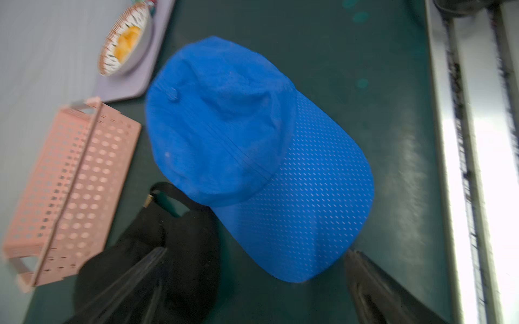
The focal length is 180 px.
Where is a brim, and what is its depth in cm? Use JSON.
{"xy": [296, 225], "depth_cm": 17.1}
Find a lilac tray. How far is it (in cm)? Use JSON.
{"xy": [128, 85], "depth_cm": 42.9}
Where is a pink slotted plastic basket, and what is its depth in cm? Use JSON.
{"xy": [58, 231], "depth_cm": 27.5}
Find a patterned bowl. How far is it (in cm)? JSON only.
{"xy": [136, 16], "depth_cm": 46.6}
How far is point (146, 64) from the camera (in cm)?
41.6
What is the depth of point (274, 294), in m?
0.182
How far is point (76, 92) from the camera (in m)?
0.495
